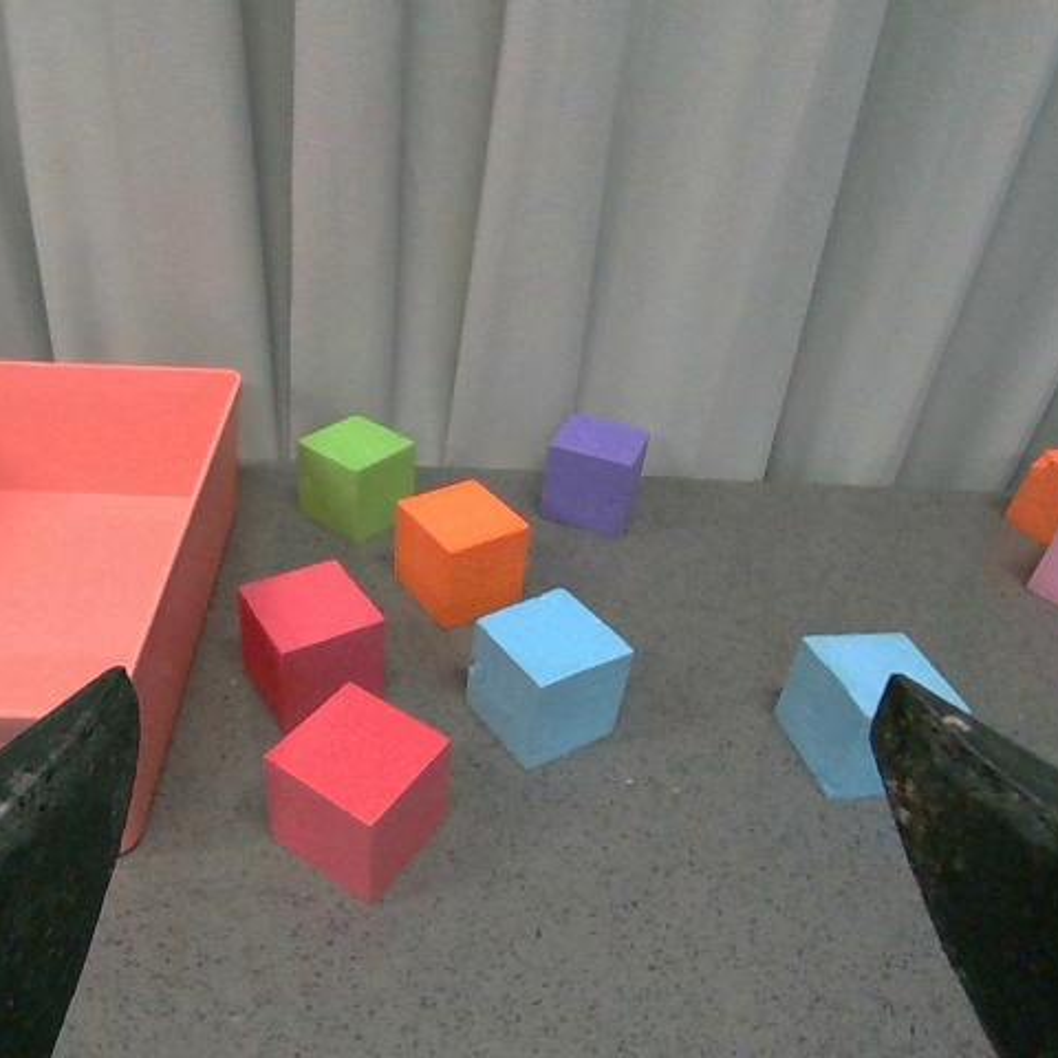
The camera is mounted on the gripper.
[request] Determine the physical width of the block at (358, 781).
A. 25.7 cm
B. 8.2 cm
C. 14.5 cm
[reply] B
